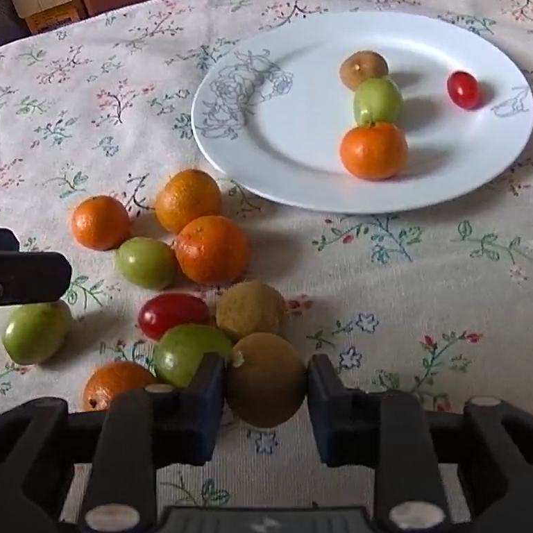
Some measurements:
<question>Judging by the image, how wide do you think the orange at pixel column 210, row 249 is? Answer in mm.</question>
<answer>33 millimeters</answer>
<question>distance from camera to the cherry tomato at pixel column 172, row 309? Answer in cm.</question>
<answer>21.4 centimeters</answer>
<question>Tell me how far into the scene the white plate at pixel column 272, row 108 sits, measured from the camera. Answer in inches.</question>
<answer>12.3 inches</answer>
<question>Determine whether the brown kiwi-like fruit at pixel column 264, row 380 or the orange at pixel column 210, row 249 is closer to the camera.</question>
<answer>The brown kiwi-like fruit</answer>
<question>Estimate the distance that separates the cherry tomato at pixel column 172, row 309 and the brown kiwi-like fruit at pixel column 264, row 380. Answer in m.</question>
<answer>0.089 meters</answer>
